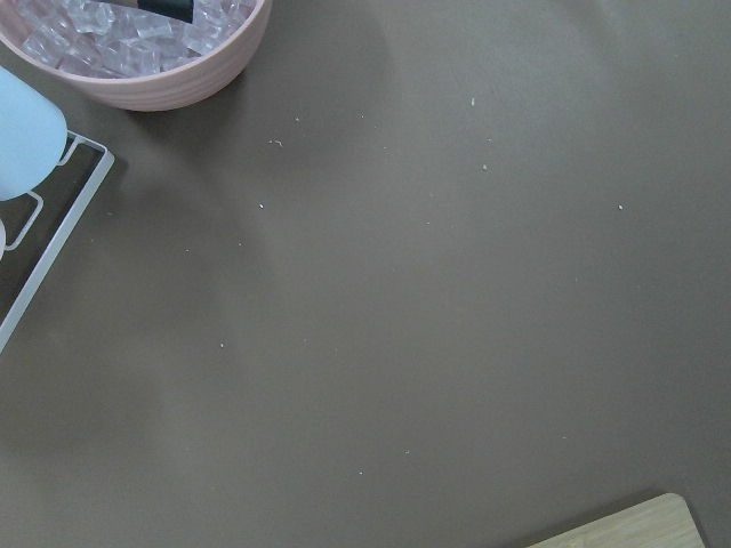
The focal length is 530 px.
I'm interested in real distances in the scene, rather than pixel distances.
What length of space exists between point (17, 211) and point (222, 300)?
0.545ft

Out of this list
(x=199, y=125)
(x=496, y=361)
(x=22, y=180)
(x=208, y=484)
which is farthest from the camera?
(x=199, y=125)

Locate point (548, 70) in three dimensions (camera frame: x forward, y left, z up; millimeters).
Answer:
(454, -156, 177)

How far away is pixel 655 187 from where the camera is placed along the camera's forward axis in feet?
1.419

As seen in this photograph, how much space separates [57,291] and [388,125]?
0.928ft

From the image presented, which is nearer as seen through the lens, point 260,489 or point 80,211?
point 260,489

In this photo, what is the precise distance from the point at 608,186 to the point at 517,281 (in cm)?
11.3

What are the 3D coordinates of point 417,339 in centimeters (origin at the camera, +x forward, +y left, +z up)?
(39.3, -3.8, -4.6)

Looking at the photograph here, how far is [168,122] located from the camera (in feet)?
1.393

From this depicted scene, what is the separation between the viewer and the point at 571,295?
0.407 meters

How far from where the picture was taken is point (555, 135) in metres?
0.439

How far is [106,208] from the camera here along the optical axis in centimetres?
40.5

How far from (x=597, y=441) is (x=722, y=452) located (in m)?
0.093

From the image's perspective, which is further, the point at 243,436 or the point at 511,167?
the point at 511,167

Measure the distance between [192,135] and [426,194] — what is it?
0.192 m

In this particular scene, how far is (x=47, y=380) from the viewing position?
0.373 metres

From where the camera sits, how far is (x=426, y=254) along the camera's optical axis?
40.9cm

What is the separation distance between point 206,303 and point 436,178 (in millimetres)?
203

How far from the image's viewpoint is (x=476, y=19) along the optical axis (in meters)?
0.463

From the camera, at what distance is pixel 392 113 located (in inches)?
17.19

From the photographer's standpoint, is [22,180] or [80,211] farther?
[80,211]

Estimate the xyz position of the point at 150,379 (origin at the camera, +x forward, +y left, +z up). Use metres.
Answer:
(0.377, 0.153, -0.073)

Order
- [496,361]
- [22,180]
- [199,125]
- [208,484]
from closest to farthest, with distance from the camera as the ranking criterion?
[22,180], [208,484], [496,361], [199,125]
